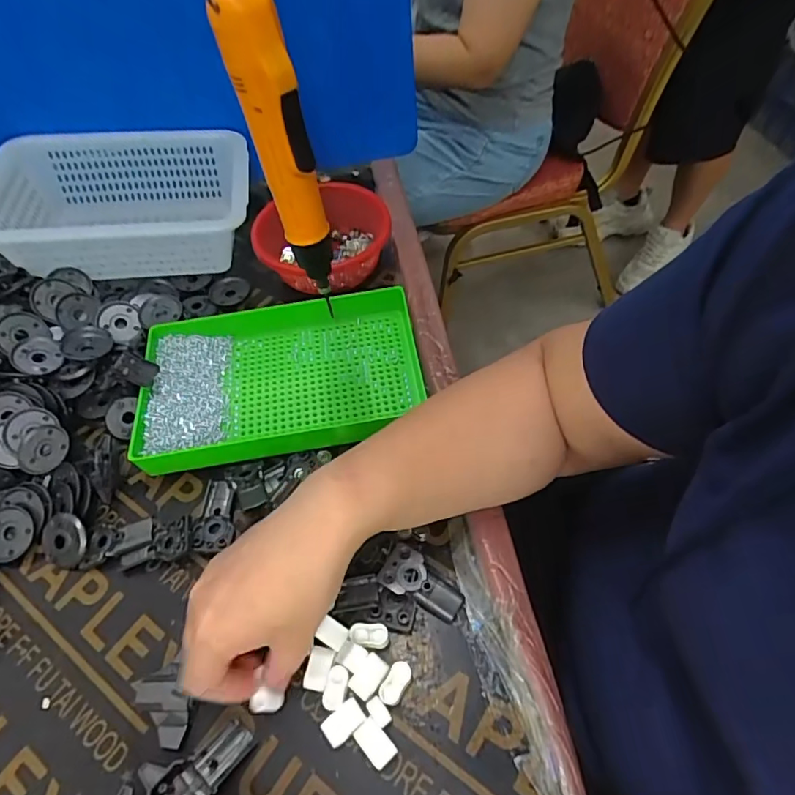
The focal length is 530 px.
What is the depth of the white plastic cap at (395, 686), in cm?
34.5
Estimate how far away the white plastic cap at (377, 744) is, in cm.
32.8
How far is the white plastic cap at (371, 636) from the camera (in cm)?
36.4
